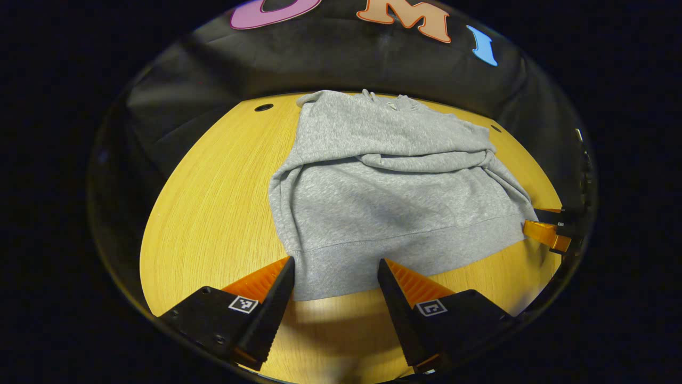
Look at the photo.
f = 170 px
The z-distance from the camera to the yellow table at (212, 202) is 7.3 inches.
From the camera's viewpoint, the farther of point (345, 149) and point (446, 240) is point (345, 149).
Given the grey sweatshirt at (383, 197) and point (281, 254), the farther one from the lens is the grey sweatshirt at (383, 197).
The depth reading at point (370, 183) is 7.9 inches.
